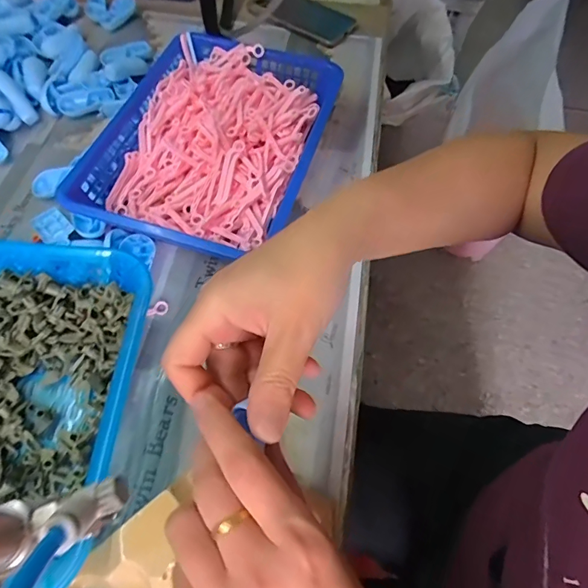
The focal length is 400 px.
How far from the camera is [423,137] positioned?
1106mm

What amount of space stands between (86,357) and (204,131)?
10.29 inches

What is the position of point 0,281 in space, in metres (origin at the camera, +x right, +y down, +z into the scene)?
(-0.246, -0.011, 0.338)

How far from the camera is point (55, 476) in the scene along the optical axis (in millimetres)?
307

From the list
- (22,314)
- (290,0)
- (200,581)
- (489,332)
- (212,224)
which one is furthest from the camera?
(489,332)

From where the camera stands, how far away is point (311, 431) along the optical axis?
33.8 centimetres

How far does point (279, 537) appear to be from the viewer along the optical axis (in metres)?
0.165

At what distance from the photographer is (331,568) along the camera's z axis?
0.555 feet

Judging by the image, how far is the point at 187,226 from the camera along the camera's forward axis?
0.408 meters

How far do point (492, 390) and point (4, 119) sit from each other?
118.1 cm

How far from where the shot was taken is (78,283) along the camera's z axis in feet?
1.227

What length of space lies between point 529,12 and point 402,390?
2.842 feet

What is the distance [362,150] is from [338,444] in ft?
1.120

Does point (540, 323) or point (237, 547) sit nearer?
point (237, 547)

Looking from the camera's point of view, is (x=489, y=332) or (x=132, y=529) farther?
(x=489, y=332)

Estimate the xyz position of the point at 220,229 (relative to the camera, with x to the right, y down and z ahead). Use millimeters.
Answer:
(-75, -66, 411)

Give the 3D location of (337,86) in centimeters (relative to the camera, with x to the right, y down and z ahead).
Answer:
(5.1, -24.7, 48.0)

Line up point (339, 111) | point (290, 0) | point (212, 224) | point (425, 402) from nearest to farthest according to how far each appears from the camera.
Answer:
point (212, 224), point (339, 111), point (290, 0), point (425, 402)

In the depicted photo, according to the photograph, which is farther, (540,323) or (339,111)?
(540,323)

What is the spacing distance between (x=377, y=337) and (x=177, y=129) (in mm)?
824

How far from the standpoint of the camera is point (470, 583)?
33.6cm

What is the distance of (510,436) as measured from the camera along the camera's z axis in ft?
1.624

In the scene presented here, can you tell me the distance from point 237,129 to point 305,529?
1.302 ft
